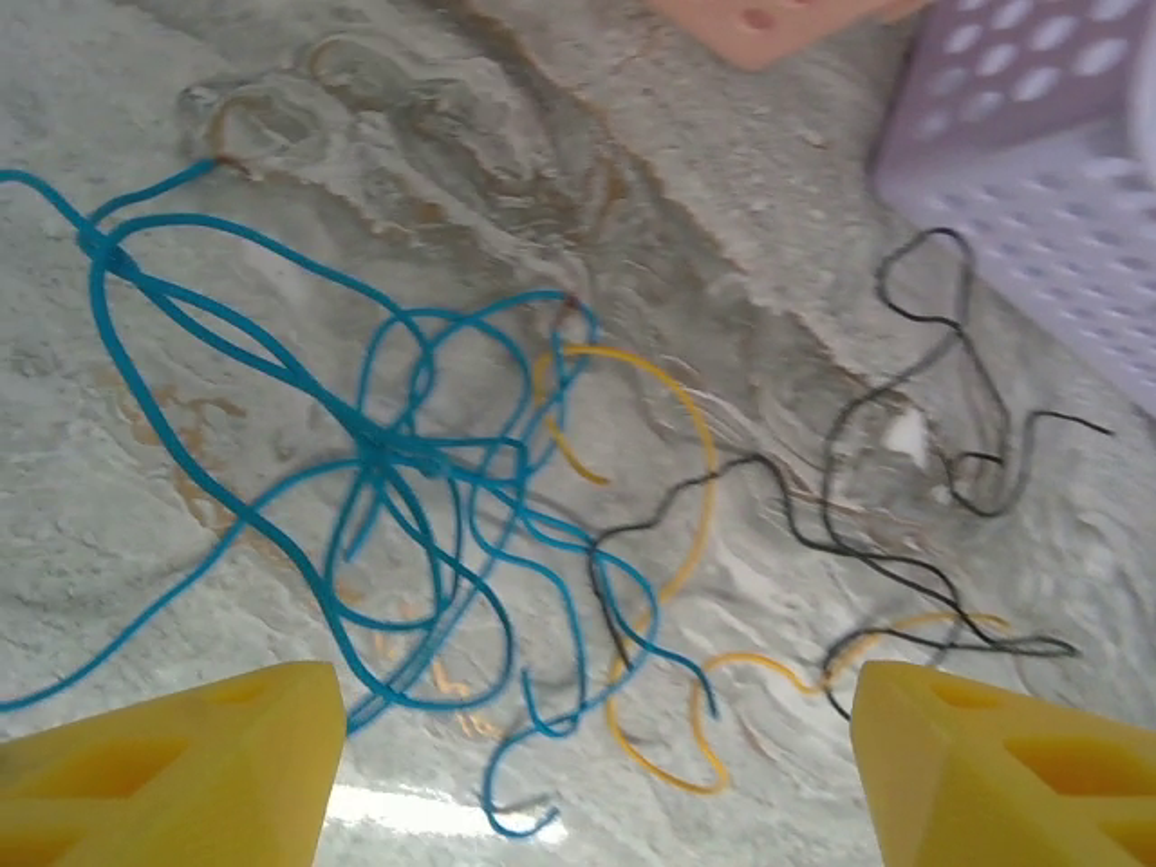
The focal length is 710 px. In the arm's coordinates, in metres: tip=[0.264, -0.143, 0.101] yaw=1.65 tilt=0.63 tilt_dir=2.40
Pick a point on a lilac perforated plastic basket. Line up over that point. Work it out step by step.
Lilac perforated plastic basket: at (1017, 143)
Where the gripper would land: (425, 570)
Offset right in the image: about 0.134 m
Offset up in the image: about 0.105 m
Image right, in the arm's axes = (cos(yaw), sin(yaw)) = (cos(1.65), sin(1.65)) = (-0.079, 0.997)
Image up, in the arm's axes = (-sin(yaw), cos(yaw)) = (-0.997, -0.079)
Move = offset right * image right + offset up * image up = 0.134 * (-0.079, 0.997) + 0.105 * (-0.997, -0.079) = (-0.115, 0.125) m
Goal = tip + move = (0.264, -0.143) + (-0.115, 0.125) = (0.149, -0.018) m
Length of the move = sqrt((-0.115)^2 + 0.125^2) = 0.170 m
Lined up to begin with (within 0.02 m)? 0.170 >= 0.02, so no
